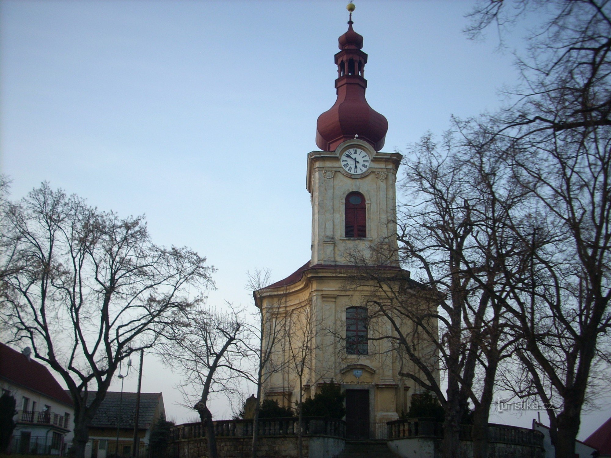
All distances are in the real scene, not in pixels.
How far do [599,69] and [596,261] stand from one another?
4.32m

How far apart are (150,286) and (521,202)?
1489 centimetres

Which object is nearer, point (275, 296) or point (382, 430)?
point (382, 430)

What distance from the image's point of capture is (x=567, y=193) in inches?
494

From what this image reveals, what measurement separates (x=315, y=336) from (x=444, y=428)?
7.78m

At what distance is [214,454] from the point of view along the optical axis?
869 inches

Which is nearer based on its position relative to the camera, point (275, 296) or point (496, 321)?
point (496, 321)

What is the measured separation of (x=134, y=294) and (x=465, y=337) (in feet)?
43.8

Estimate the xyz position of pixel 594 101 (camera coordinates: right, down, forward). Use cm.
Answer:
(459, -203, 1016)

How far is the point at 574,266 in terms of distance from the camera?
13.5 metres

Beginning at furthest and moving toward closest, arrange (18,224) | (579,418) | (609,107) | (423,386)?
1. (18,224)
2. (423,386)
3. (579,418)
4. (609,107)

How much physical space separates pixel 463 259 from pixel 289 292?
19.5 metres

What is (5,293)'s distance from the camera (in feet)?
62.4

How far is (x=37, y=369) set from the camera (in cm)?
4969

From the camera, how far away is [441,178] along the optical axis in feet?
60.0

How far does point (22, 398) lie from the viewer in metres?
42.4

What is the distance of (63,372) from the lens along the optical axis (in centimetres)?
2228

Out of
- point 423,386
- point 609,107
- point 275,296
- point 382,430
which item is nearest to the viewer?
point 609,107

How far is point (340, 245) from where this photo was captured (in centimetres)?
3238

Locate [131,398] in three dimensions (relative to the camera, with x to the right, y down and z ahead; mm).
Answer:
(-16046, 15651, 59031)

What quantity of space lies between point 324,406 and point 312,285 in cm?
717

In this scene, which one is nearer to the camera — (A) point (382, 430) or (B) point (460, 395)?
(B) point (460, 395)

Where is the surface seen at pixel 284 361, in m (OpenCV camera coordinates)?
(-0.90, 5.78, 27.89)
